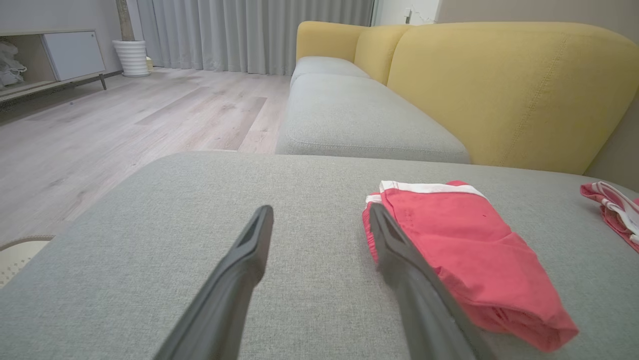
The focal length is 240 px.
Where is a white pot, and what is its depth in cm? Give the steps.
Location: (130, 49)
Endpoints: (120, 59), (145, 55)
Size in pixels = √((145 − 120)² + (59 − 55)²) = 25 px
Real size ≈ 27.5 cm
Depth = focal length × real size / size in pixels = 240 × 27.5 / 25 = 264.0 cm
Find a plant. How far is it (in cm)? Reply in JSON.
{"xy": [130, 29], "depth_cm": 258.0}
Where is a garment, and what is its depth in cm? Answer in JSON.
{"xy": [482, 260], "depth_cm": 19.9}
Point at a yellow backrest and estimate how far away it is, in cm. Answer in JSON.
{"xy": [526, 85], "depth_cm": 57.7}
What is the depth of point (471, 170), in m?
0.48
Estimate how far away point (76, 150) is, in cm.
118.3
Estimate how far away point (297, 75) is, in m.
1.64
